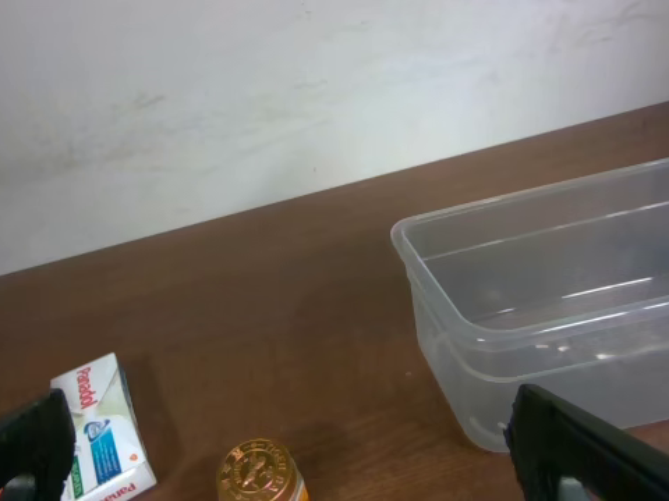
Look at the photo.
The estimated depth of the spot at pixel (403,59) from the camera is fifty-nine centimetres.
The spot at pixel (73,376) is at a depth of thirty-three centimetres.
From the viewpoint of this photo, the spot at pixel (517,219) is thirty-three centimetres away.
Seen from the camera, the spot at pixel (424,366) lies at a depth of thirty-three centimetres.
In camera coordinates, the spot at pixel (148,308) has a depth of forty-five centimetres.
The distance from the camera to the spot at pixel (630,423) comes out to twenty-seven centimetres.
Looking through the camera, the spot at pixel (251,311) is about forty-two centimetres away.
